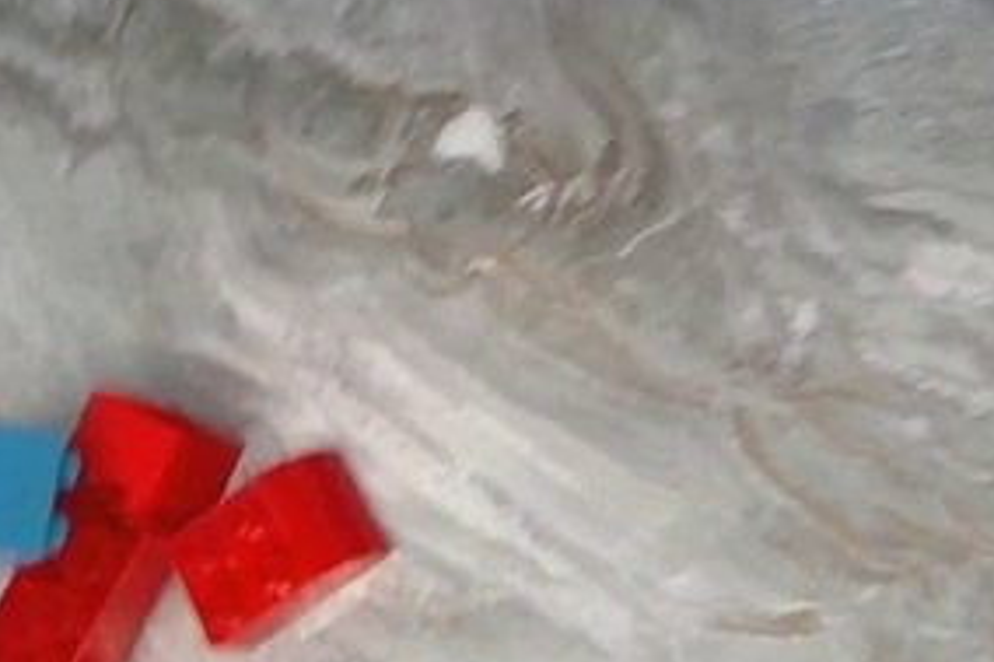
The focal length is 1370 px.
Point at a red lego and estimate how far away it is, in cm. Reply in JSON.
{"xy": [292, 534], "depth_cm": 34.1}
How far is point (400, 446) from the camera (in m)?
0.358
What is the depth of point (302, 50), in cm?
41.1
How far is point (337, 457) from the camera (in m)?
0.362
